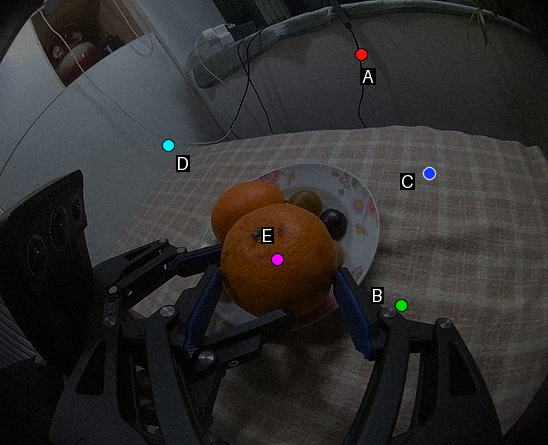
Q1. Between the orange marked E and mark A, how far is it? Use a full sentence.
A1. A straight line from mark A to the orange marked E would be 41.0 cm long.

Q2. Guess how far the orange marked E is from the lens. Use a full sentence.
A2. The distance from the camera to the orange marked E is 10.2 cm.

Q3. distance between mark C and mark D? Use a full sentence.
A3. The 3D distance between mark C and mark D comes to 60.4 cm.

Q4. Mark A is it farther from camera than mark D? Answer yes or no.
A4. no

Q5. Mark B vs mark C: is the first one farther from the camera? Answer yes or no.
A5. no

